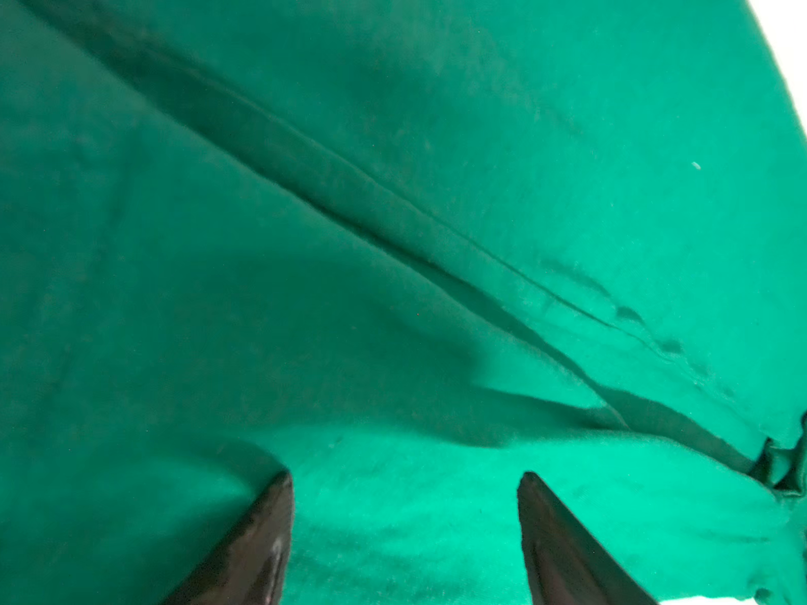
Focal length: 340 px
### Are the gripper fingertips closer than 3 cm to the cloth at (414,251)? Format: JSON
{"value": false}

